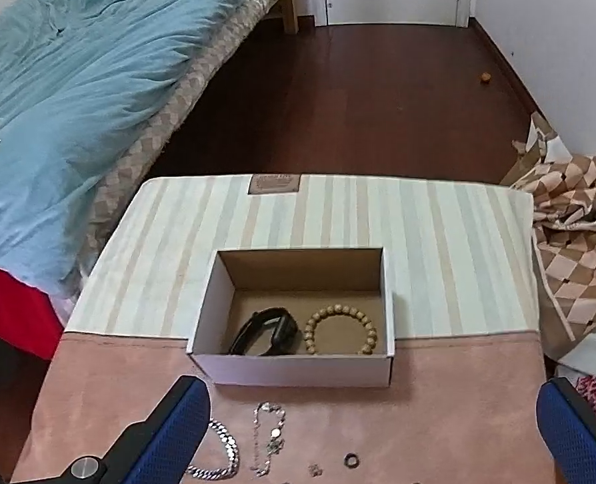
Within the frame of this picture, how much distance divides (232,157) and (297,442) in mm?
1218

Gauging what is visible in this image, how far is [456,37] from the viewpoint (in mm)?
2039

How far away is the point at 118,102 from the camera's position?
667 millimetres

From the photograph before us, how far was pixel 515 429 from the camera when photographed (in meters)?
0.32

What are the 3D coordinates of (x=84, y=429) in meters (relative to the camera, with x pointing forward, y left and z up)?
(0.382, 0.249, -0.200)

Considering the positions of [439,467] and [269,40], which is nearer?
[439,467]

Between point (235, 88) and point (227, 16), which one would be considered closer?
point (227, 16)

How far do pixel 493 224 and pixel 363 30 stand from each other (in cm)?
209.3

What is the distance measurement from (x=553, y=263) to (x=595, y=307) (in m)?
0.13

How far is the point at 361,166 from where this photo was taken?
1.32 metres

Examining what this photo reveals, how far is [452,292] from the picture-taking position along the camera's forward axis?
0.43 meters

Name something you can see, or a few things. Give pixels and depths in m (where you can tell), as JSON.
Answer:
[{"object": "thin silver chain", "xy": [269, 439]}, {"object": "open cardboard box", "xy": [295, 370], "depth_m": 0.353}, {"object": "thick silver chain", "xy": [220, 451]}, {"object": "black band", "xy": [265, 332]}, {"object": "wooden bead bracelet", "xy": [343, 330]}, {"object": "striped cloth", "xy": [442, 238], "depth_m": 0.487}]

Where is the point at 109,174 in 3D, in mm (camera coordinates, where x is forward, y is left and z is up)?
(688, 348, 124)

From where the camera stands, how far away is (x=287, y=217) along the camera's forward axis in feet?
1.79

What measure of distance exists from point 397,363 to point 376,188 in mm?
261

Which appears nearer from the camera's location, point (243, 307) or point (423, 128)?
point (243, 307)

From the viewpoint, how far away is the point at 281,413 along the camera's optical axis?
0.37 metres

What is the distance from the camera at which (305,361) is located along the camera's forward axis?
0.34m
